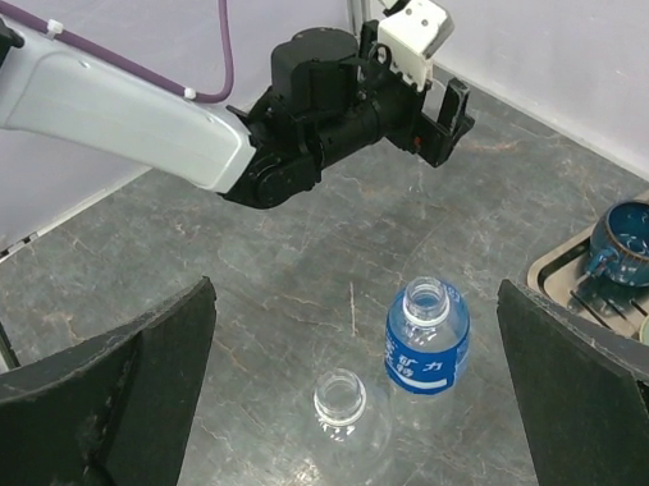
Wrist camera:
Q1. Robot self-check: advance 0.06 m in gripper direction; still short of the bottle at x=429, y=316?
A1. Yes

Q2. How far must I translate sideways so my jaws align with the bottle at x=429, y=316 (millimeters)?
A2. 47 mm right, approximately.

